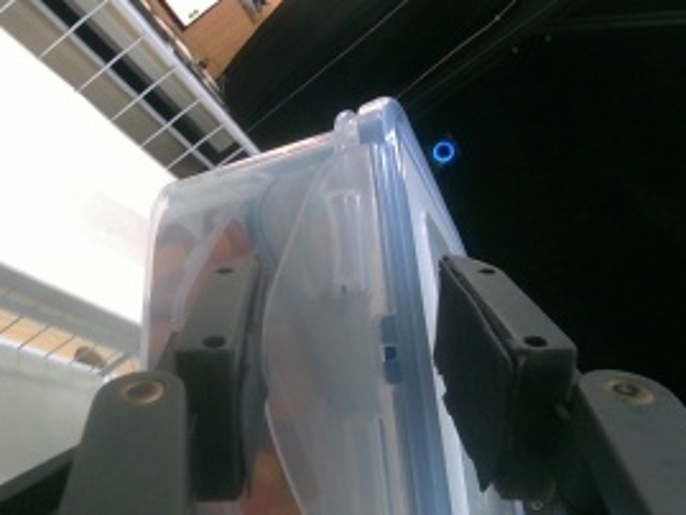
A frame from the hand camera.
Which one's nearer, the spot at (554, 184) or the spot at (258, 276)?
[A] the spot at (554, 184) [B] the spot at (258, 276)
[B]
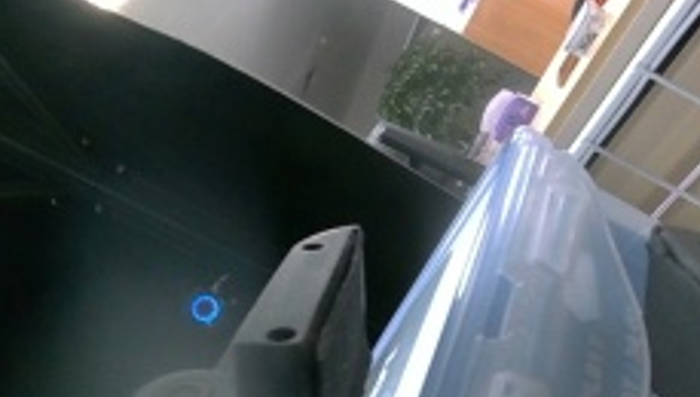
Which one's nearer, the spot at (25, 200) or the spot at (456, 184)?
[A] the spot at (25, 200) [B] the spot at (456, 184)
[A]
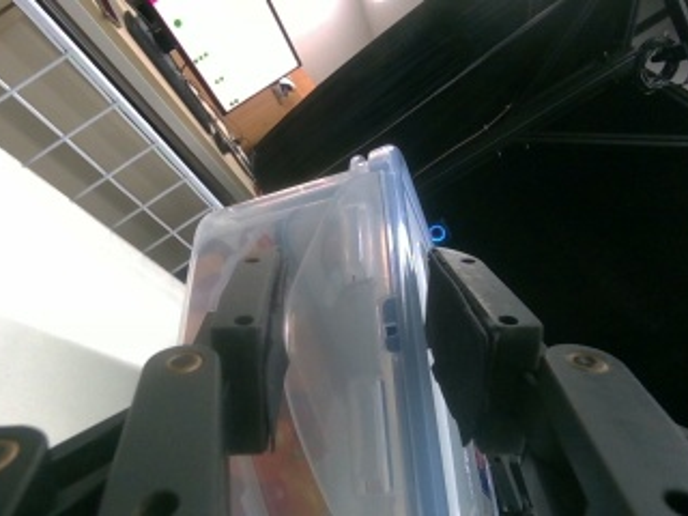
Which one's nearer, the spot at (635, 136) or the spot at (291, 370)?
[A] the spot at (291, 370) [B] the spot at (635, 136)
[A]
